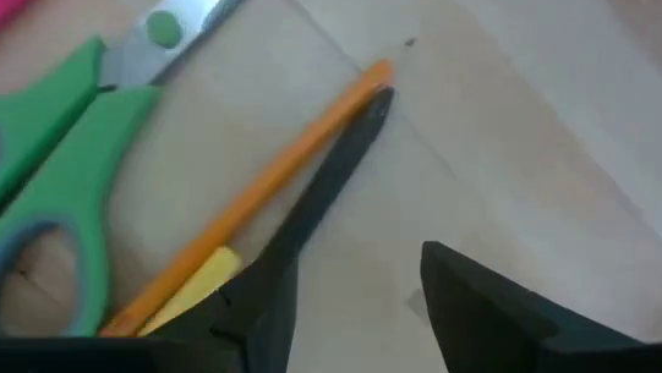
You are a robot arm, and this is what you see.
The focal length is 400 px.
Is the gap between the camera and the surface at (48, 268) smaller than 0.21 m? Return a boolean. True
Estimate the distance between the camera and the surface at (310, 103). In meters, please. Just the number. 0.132
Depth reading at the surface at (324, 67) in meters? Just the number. 0.133
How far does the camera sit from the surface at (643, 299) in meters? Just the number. 0.152
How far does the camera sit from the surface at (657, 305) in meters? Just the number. 0.153
